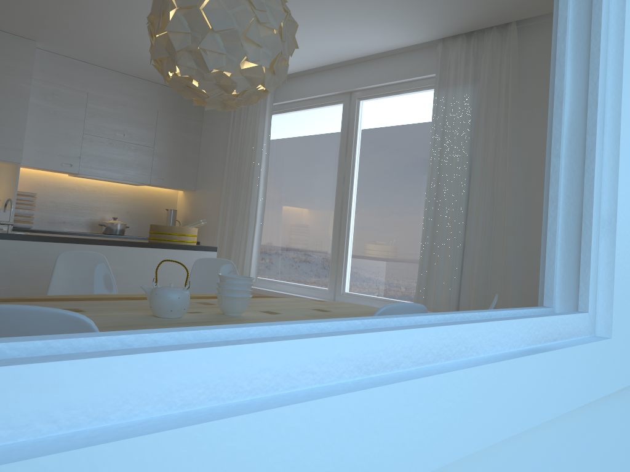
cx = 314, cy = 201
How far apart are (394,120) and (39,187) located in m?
3.72

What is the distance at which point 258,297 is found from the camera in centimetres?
298

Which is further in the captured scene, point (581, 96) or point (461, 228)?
point (461, 228)

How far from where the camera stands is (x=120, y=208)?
6292 millimetres

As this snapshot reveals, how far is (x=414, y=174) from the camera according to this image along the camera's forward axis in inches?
176

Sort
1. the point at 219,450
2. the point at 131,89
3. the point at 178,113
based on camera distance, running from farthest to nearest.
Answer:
1. the point at 178,113
2. the point at 131,89
3. the point at 219,450

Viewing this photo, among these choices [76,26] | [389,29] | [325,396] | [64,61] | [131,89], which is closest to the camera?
[325,396]

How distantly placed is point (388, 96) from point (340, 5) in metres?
1.17

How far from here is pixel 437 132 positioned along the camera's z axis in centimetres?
419

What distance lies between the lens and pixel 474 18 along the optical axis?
3.80 meters

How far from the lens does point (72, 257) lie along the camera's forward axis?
2.88m

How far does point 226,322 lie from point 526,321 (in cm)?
163

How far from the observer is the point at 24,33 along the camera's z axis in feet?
16.1

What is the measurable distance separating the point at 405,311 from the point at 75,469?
4.56 ft

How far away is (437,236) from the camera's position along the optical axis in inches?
159

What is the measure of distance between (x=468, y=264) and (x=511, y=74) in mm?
1362

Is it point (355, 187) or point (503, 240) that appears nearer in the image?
point (503, 240)

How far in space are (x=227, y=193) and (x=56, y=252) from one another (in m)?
2.62

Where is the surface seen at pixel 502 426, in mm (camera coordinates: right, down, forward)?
(151, 182, 440)

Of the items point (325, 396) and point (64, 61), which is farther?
point (64, 61)

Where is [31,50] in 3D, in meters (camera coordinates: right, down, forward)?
(-2.63, -1.41, 5.05)

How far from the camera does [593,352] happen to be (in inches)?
23.4

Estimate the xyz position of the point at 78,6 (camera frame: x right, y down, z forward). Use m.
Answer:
(-1.82, -1.50, 4.18)
